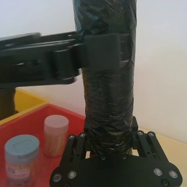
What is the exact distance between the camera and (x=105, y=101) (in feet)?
0.394

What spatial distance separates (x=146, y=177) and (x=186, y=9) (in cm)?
29.5

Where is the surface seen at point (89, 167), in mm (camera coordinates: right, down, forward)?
(-3, 52, 107)

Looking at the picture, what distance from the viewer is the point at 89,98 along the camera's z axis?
0.421 feet

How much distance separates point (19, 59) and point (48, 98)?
425mm

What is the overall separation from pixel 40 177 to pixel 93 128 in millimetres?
225

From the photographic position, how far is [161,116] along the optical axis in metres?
0.351

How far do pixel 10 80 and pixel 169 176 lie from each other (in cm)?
11.0

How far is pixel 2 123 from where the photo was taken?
31.4 centimetres

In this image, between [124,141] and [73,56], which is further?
[124,141]

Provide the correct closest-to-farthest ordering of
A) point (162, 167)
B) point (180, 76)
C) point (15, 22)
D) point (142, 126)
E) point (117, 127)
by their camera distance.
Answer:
1. point (162, 167)
2. point (117, 127)
3. point (180, 76)
4. point (142, 126)
5. point (15, 22)

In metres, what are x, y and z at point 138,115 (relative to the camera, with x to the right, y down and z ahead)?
(0.112, 0.055, 0.377)

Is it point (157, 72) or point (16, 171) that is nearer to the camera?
point (16, 171)

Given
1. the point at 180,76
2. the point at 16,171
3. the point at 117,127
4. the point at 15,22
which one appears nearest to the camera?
the point at 117,127

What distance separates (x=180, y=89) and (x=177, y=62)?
2.27 inches

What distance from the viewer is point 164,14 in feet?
0.921

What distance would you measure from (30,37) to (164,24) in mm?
276

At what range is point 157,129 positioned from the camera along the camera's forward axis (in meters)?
0.364

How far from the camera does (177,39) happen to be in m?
0.286

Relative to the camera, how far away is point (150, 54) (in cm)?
32.4

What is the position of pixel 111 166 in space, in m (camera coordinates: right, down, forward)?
(0.013, 0.051, 0.107)

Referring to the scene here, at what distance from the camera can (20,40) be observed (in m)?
0.091

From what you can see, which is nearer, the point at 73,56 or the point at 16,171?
the point at 73,56
